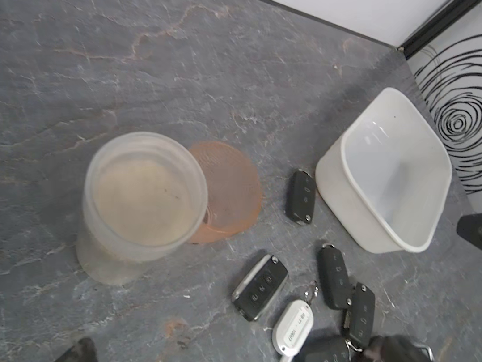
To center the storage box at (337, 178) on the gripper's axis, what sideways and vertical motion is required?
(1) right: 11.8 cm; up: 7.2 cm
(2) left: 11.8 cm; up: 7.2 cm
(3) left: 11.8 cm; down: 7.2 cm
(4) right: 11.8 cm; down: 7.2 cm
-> 4
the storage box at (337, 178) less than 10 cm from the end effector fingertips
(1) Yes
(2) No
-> 2
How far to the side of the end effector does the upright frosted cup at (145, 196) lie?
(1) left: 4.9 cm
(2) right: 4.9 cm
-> 1
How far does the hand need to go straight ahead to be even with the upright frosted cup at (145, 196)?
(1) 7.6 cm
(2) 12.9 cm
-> 1
